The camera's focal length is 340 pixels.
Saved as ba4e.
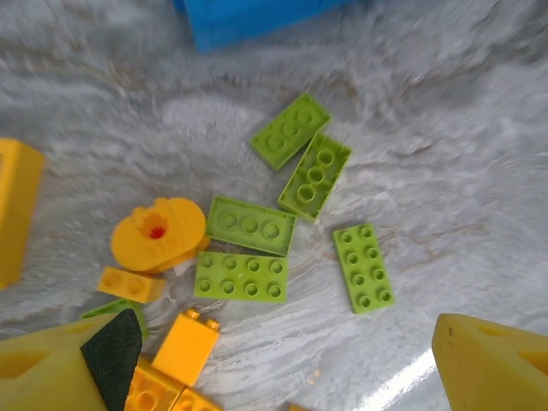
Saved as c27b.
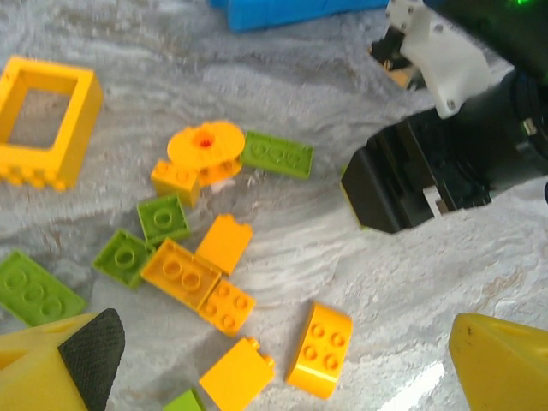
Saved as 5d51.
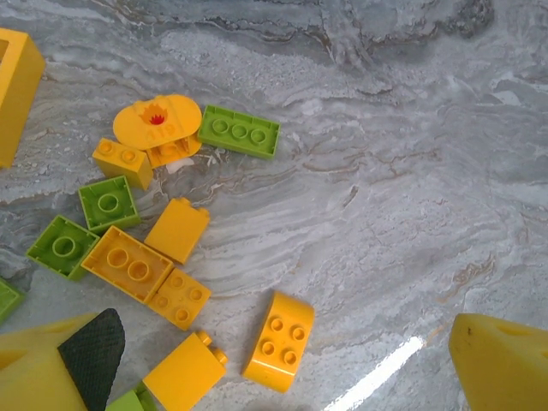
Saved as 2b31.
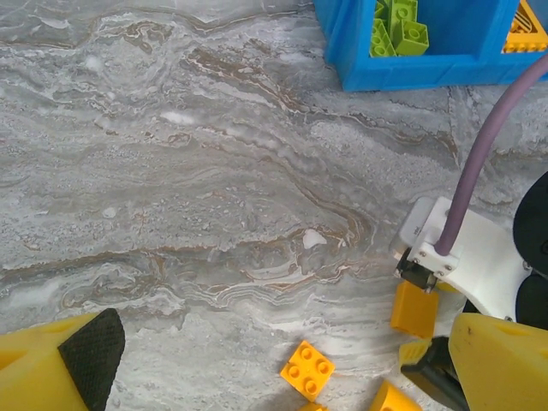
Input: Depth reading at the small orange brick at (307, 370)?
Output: Depth: 0.253m.
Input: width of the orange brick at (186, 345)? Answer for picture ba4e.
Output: About 0.032m.
